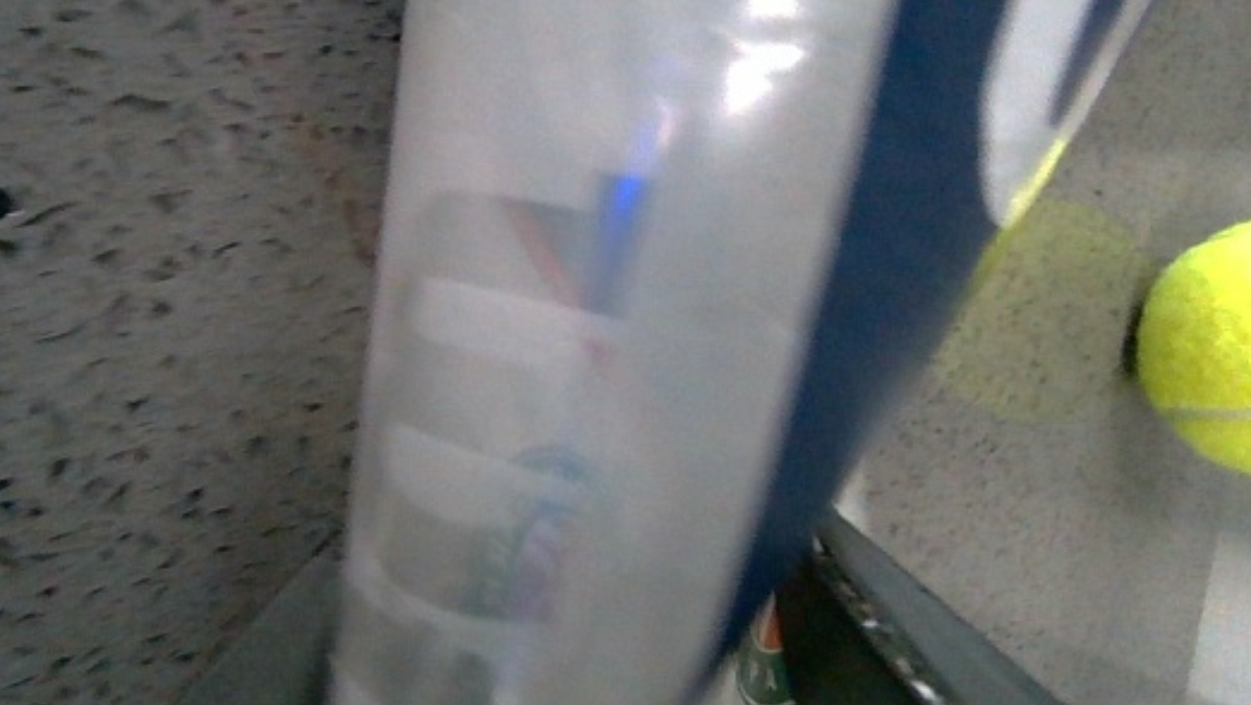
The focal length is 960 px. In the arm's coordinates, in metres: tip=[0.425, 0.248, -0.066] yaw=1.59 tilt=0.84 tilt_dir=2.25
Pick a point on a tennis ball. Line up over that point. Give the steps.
Tennis ball: at (1201, 317)
Spot straight below the gripper: (453, 477)
Offset right in the picture ~ 0.200 m
Offset up in the picture ~ 0.014 m
Picture right, in the arm's axes = (cos(yaw), sin(yaw)) = (cos(1.59), sin(1.59)) = (-0.019, 1.000)
Picture up, in the arm's axes = (-sin(yaw), cos(yaw)) = (-1.000, -0.019)
Move = offset right * picture right + offset up * picture up = 0.200 * (-0.019, 1.000) + 0.014 * (-1.000, -0.019) = (-0.018, 0.200) m
Target = tip + move = (0.425, 0.248) + (-0.018, 0.200) = (0.407, 0.448) m
Length of the move = sqrt((-0.018)**2 + 0.200**2) = 0.201 m
Lined up before the move (within 0.02 m)? 0.201 >= 0.02, so no
